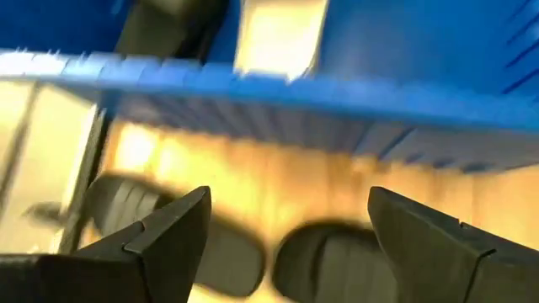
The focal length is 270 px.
[request] how far forward along the tool axis is the black slide seen at (332, 269) relative to the finger tips
Don't use digits.
[reply] Fourteen centimetres.
[request] What vertical correction in the tool frame aligns the tool tip with the black slide seen at (332, 269)? Don't use digits.
[reply] Down: sixteen centimetres.
[request] Identify whether the black slide seen at (332, 269) is left or right of the gripper in the image.
[reply] Right.
